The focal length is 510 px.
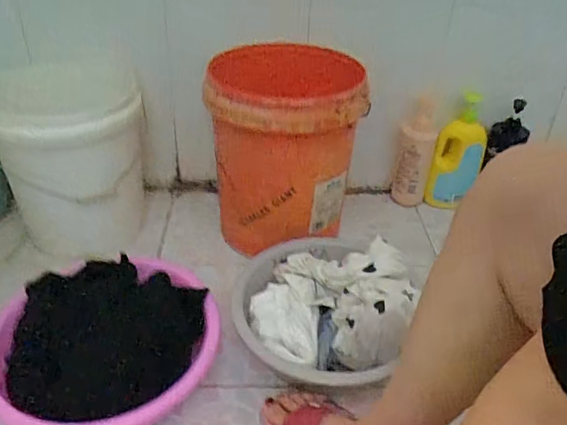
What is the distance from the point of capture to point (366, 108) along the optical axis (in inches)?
37.91

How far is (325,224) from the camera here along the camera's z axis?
1.044m

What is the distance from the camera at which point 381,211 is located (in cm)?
131.8

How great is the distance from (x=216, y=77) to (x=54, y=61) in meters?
0.361

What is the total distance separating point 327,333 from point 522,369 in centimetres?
47.5

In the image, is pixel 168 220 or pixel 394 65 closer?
pixel 394 65

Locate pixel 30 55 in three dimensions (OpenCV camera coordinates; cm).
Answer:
(-48.1, -29.9, 96.4)

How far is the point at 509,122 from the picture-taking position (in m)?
1.156

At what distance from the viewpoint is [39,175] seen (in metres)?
0.883

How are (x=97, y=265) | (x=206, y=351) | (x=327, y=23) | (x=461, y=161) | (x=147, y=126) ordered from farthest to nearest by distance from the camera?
(x=461, y=161) > (x=147, y=126) > (x=97, y=265) > (x=206, y=351) > (x=327, y=23)

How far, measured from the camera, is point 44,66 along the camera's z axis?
98.2 centimetres

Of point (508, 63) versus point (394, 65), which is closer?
point (394, 65)

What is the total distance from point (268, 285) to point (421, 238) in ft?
1.730

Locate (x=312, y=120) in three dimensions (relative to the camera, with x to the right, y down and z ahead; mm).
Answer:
(49, -156, 861)

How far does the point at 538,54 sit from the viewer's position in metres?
1.100

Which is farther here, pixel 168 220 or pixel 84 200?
pixel 168 220

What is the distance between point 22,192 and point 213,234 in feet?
1.278

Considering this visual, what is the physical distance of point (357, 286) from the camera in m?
0.794

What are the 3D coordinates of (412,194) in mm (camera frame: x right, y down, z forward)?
(305, -42, 1201)

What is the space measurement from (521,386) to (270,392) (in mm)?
501

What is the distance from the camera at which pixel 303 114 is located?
829 millimetres

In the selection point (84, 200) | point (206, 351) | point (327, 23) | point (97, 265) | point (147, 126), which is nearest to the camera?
point (327, 23)

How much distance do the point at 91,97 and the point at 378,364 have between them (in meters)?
0.751
